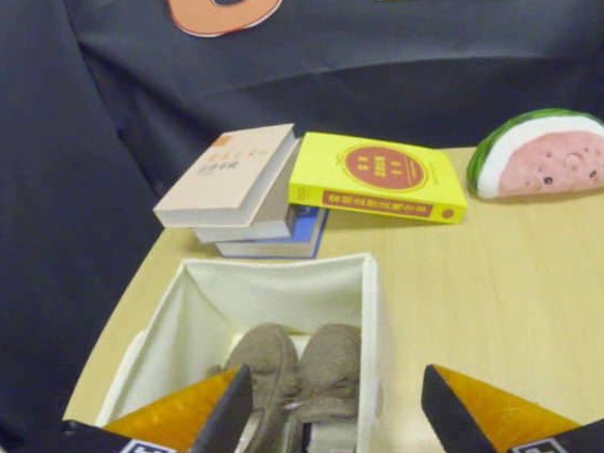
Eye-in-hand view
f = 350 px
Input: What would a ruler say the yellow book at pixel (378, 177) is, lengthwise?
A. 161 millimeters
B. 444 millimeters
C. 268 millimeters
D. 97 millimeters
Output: C.
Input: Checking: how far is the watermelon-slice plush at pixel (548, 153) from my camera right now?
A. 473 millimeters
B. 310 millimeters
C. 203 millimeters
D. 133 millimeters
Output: A.
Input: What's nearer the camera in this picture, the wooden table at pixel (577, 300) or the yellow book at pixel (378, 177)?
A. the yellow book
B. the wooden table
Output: B.
